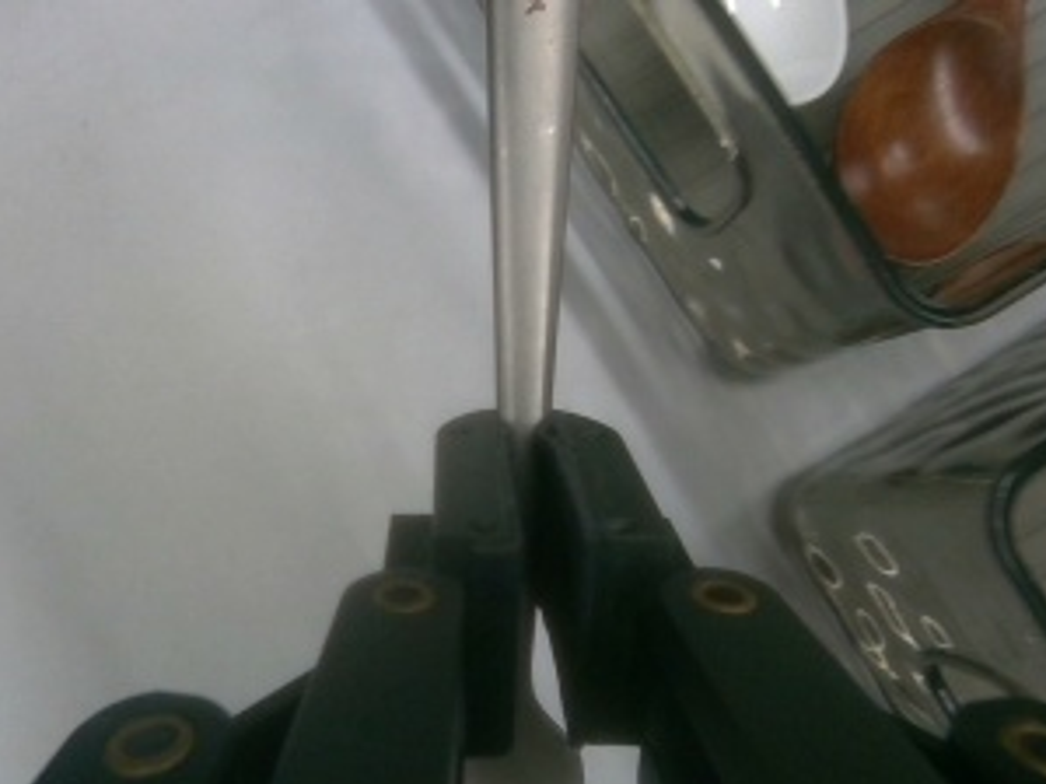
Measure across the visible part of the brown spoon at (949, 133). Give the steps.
True size ≈ 3.9 cm
Edge pixels: (837, 133), (1019, 133)
Size in the image = 1019 - 837 = 182 px
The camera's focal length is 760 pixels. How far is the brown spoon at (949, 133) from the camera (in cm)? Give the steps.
Depth = focal length * true size / size in the image = 760 * 3.9 / 182 = 16.3 cm
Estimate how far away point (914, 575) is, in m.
0.137
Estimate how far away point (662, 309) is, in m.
0.186
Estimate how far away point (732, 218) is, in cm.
13.7
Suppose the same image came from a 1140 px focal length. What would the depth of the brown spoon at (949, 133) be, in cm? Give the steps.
Depth = focal length * true size / size in the image = 1140 * 3.9 / 182 = 24.4 cm
